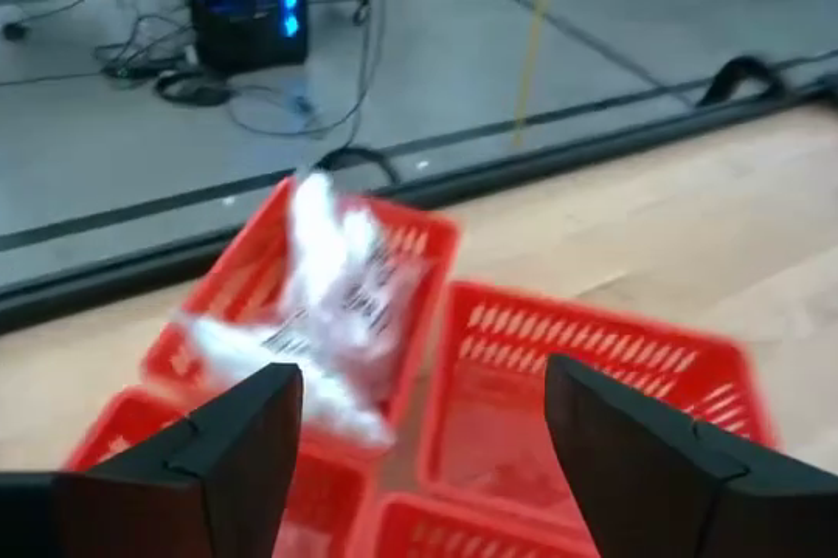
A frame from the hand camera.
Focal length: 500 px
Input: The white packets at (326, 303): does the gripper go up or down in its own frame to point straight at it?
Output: Down.
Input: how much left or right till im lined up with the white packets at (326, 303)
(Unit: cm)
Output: Left 3.2 cm.
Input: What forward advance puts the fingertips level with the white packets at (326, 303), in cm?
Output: 10.7 cm.
